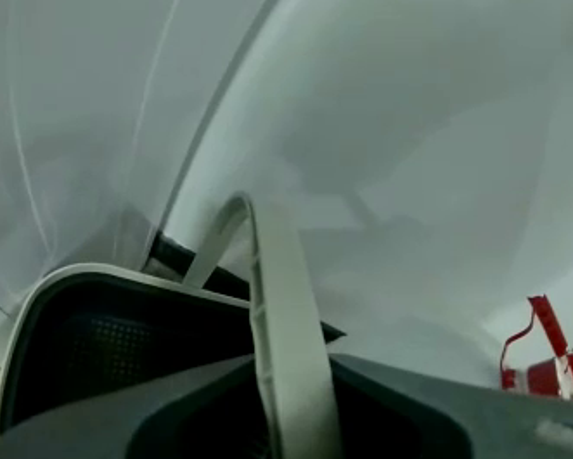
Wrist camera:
shallower of the spot at (96, 257) and the spot at (180, 89):
the spot at (180, 89)
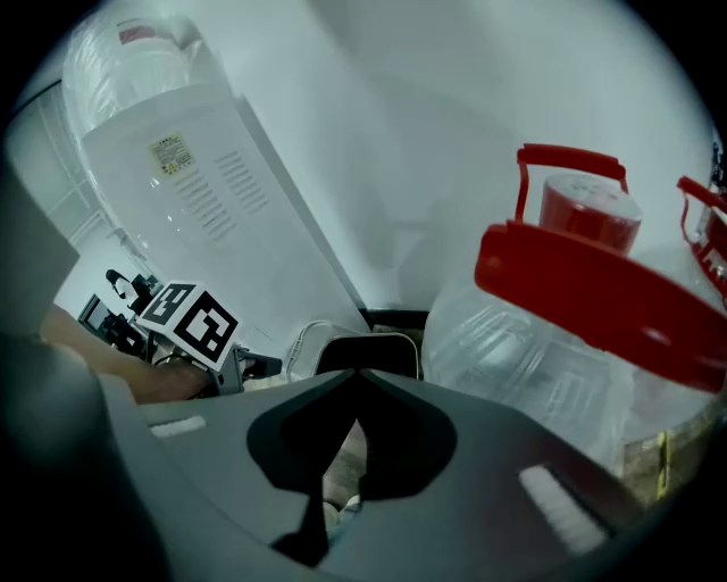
shallower of the spot at (310, 354) and the spot at (258, 339):
the spot at (258, 339)
